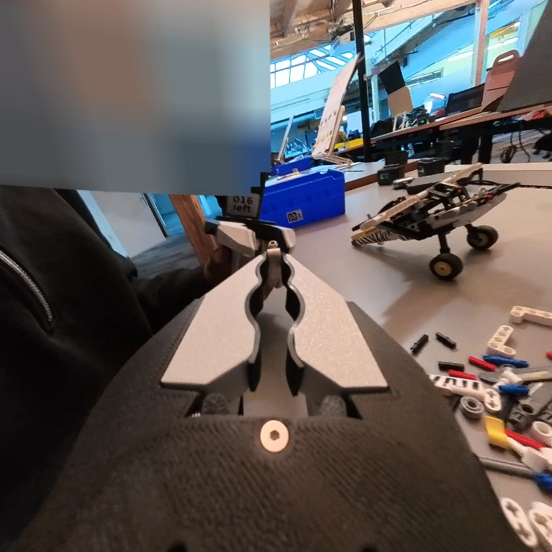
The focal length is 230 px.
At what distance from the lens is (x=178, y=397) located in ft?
0.20

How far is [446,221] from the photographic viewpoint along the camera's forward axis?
273 mm

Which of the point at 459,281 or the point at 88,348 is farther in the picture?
the point at 459,281

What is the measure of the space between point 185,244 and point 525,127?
4106mm

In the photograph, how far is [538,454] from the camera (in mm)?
119

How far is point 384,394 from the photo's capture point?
0.203ft

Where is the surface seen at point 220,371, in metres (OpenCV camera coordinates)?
(-0.016, 0.027, 0.067)

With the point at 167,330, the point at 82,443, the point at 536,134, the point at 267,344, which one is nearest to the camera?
the point at 82,443

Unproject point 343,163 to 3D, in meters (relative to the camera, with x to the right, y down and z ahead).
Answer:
(0.409, -0.684, 1.411)

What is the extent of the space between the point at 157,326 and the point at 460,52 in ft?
25.14

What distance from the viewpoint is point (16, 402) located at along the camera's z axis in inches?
5.66

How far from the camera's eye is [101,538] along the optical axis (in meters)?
0.04

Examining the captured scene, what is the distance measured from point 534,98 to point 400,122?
111.04 inches

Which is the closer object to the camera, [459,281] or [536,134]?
[459,281]

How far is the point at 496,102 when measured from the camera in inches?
65.96

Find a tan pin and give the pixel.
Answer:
(271, 244)

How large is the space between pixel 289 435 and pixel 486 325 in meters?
0.24

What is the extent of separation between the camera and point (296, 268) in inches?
4.56
